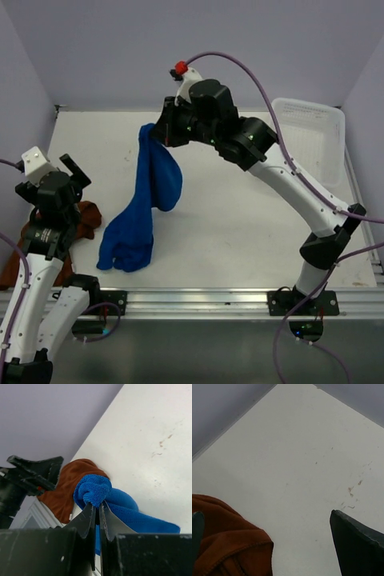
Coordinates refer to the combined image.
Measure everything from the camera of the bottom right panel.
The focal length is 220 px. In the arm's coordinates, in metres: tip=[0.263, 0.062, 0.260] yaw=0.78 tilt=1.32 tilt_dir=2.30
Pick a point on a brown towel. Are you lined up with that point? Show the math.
Brown towel: pixel (226, 550)
Going straight down, the gripper lands at: (247, 557)
Gap right in the picture: about -0.033 m
Gap up in the picture: about 0.008 m
Picture right, in the arm's axes = (cos(yaw), sin(yaw)) = (cos(0.78), sin(0.78)) = (0.711, 0.703)
Picture up, in the arm's axes = (-sin(yaw), cos(yaw)) = (-0.703, 0.711)
Move = gap right * picture right + gap up * picture up = -0.033 * (0.711, 0.703) + 0.008 * (-0.703, 0.711) = (-0.029, -0.018) m
Goal = tip + move = (0.263, 0.062) + (-0.029, -0.018) = (0.234, 0.044) m
Distance to move = sqrt((-0.029)^2 + (-0.018)^2) = 0.034 m
Lined up (within 0.02 m)? 0.034 >= 0.02, so no
